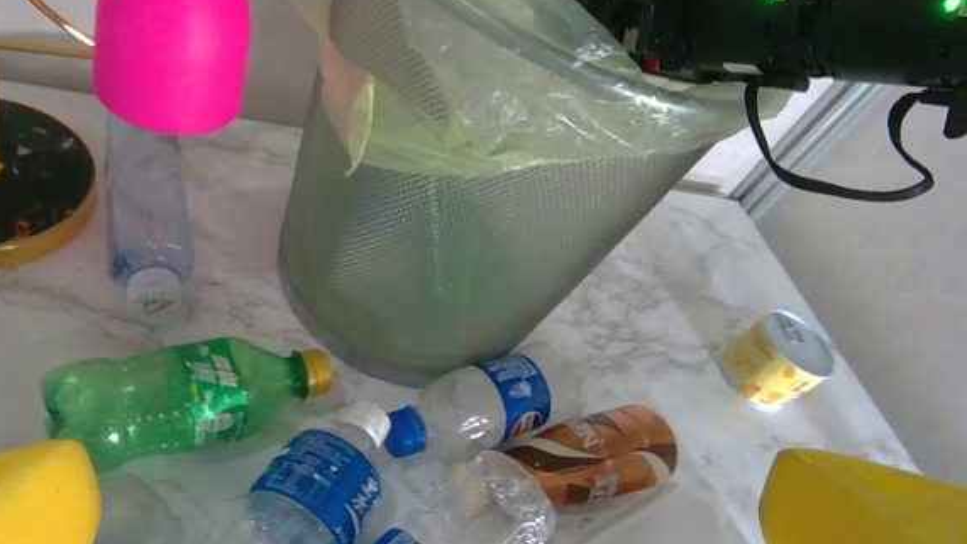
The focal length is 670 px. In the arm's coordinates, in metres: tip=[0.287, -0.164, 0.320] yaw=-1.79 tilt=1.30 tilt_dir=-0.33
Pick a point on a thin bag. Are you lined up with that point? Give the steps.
Thin bag: at (476, 73)
Spot straight below the gripper: below the image
Offset right in the image ~ 0.035 m
Offset up in the image ~ 0.205 m
Image right, in the arm's axes = (cos(yaw), sin(yaw)) = (cos(-1.79), sin(-1.79)) = (-0.217, -0.976)
Image up, in the arm's axes = (-sin(yaw), cos(yaw)) = (0.976, -0.217)
Move = offset right * image right + offset up * image up = 0.035 * (-0.217, -0.976) + 0.205 * (0.976, -0.217) = (0.192, -0.079) m
Target = tip + move = (0.287, -0.164) + (0.192, -0.079) = (0.479, -0.243) m
Distance to move = sqrt(0.192**2 + (-0.079)**2) = 0.208 m
Lined up (within 0.02 m)? 0.208 >= 0.02, so no
